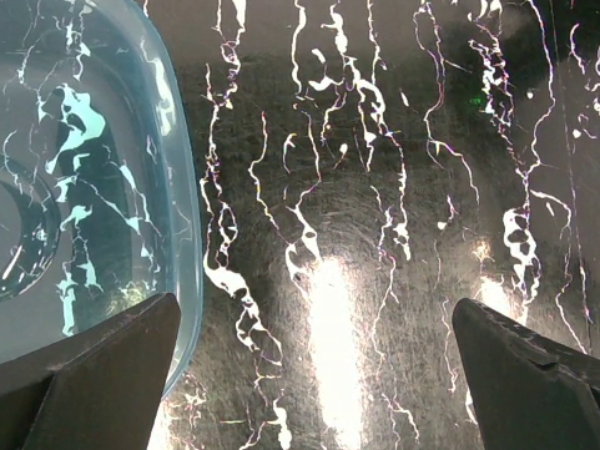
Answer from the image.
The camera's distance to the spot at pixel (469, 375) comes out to 5.2 inches.
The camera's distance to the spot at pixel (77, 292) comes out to 12.3 inches.
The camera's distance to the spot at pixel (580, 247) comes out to 14.4 inches.
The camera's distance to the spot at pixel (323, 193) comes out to 13.4 inches.
